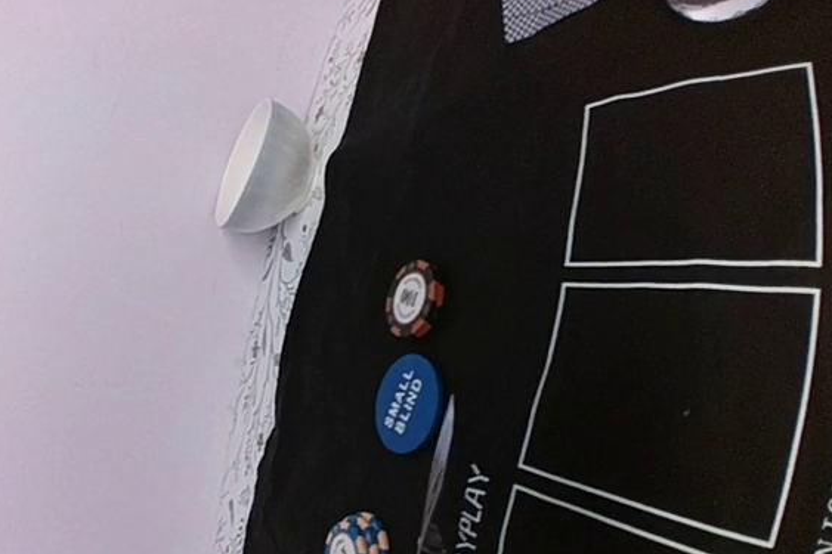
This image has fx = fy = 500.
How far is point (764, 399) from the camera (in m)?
0.114
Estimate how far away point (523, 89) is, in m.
0.223
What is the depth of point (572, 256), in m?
0.181
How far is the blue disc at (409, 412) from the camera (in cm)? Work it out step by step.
Physical size: about 4.7 cm
Edge pixels: (409, 355), (409, 452)
Size in pixels = 452 - 355 = 97 px
Depth = focal length * physical size / size in pixels = 500 * 4.7 / 97 = 24.2 cm
